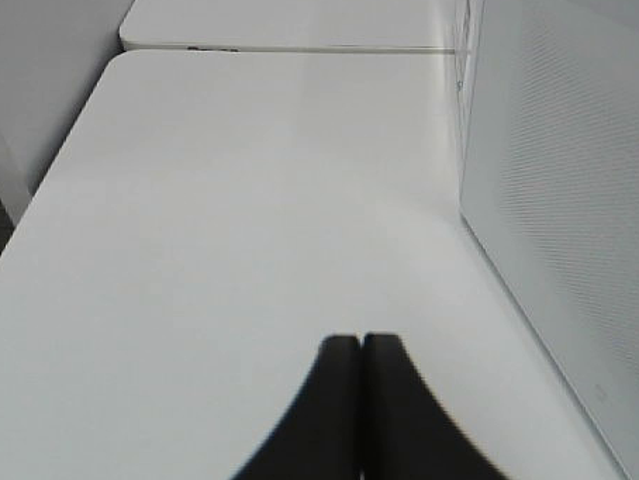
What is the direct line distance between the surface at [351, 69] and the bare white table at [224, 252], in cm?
22.9
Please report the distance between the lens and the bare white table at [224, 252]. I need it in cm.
49.3
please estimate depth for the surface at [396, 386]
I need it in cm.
9.8
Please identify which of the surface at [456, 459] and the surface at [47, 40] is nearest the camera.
surface at [456, 459]
